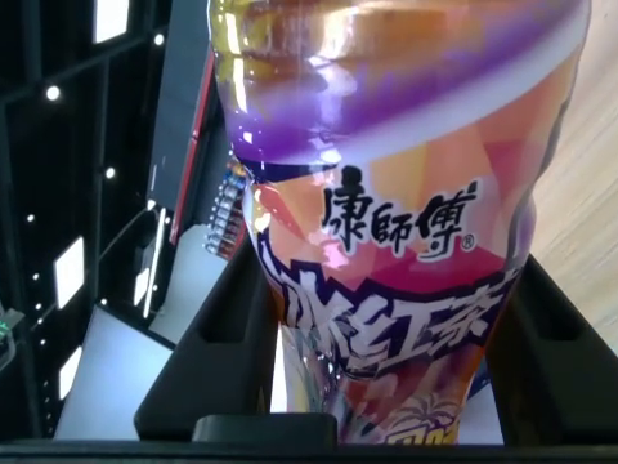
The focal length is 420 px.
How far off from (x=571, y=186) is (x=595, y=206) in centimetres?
3.8

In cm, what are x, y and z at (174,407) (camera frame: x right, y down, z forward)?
(-2.2, 2.9, 7.2)

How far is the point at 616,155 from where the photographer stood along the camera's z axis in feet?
0.793

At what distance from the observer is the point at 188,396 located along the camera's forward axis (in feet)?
0.241

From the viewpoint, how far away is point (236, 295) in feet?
0.316

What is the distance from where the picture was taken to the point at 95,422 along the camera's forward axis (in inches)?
31.08

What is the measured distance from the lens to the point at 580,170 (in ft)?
0.892

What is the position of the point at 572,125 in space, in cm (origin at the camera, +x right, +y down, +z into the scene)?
(19.7, -7.9, 30.3)

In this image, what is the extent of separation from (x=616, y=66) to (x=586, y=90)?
0.086 ft

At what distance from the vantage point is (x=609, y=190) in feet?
0.774

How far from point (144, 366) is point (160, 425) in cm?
71.4

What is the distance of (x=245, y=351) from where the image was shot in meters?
0.082

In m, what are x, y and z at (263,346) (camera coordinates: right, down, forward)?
(-0.009, 0.023, 0.086)

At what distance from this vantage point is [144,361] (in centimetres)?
71.0

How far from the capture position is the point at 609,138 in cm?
25.3
